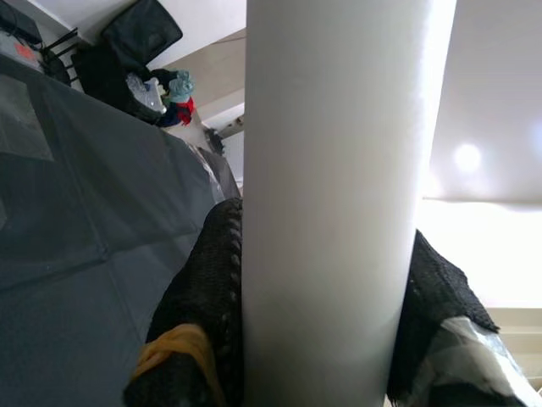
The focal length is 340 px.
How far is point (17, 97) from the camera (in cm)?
21.0
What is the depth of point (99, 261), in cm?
22.6
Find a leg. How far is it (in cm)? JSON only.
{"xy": [330, 170], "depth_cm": 5.2}
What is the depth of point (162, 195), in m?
0.36
